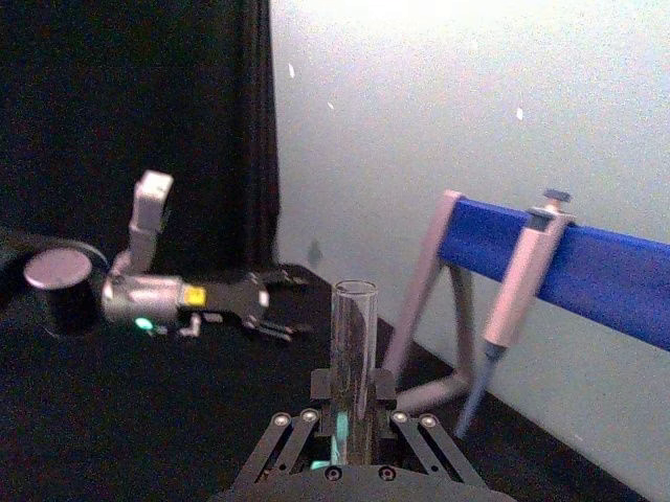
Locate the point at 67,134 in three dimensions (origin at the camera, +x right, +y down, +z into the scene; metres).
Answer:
(-0.540, -0.239, 0.832)

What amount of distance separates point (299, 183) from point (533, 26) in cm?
61.5

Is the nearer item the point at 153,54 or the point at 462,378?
the point at 462,378

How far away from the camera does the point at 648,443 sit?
1.322ft

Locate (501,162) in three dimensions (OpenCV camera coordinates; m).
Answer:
(0.210, -0.110, 0.509)

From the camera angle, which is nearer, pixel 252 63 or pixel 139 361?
pixel 139 361

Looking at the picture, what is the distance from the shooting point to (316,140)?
2.932 feet

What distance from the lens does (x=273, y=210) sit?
3.607ft

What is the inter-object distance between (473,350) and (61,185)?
85.3 cm

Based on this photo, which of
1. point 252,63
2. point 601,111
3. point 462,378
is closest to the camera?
point 601,111

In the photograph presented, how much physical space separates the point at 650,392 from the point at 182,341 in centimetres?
59.8

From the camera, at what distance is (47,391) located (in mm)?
506

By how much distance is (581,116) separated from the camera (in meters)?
0.422

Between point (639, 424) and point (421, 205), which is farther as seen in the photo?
point (421, 205)

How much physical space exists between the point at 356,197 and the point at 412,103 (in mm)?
217

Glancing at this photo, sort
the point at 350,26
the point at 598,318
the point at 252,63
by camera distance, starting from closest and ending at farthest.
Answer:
the point at 598,318 < the point at 350,26 < the point at 252,63

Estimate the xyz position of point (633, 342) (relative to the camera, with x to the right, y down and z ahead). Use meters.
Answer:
(0.299, 0.091, 0.405)

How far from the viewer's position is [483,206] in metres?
0.415

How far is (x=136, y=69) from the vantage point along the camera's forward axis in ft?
2.851

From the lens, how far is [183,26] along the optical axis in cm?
89.8

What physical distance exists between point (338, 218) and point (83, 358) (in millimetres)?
509

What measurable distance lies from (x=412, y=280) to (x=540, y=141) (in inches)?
8.42

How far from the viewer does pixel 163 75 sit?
899 millimetres
